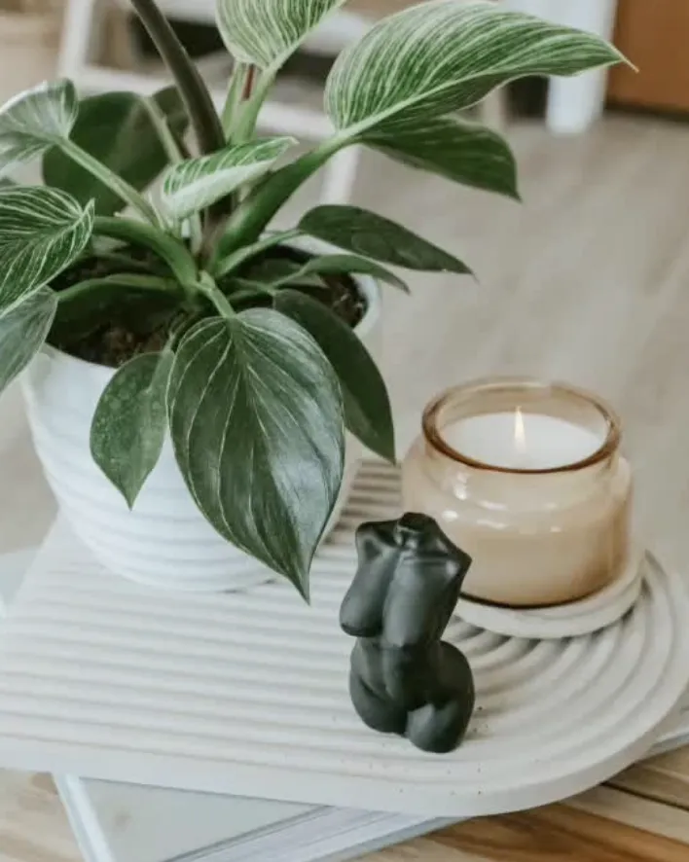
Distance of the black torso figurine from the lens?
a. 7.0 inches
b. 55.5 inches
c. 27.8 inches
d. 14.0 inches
c.
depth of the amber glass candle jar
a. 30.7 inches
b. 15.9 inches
a.
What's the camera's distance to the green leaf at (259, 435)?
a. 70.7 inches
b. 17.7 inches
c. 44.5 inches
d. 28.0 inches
d.
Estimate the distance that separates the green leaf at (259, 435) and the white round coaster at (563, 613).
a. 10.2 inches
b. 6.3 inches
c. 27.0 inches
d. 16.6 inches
b.
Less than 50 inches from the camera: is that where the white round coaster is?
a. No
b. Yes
b.
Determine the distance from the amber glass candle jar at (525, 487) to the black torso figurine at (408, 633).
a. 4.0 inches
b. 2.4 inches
a.
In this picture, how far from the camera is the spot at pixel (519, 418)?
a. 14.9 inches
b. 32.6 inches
b.
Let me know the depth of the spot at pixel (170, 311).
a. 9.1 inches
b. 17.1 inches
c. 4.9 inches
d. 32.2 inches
d.
